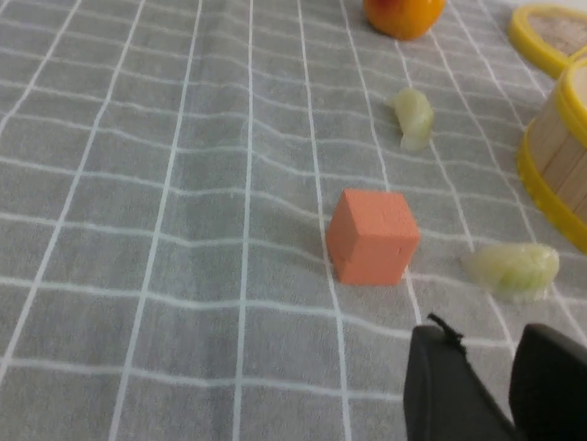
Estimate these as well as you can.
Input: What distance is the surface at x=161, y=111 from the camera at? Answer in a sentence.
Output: It's about 37.0cm away.
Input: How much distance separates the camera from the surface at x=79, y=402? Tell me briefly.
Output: Looks like 21.2cm.
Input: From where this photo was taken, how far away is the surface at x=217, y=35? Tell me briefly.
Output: Looks like 46.5cm.
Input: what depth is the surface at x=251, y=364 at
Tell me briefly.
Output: 24.3cm.
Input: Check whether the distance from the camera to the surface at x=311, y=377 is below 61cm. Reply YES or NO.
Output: YES
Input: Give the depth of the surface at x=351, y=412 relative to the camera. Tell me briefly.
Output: Estimated at 24.0cm.
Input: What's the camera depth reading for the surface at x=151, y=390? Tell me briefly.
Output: Maybe 22.4cm.
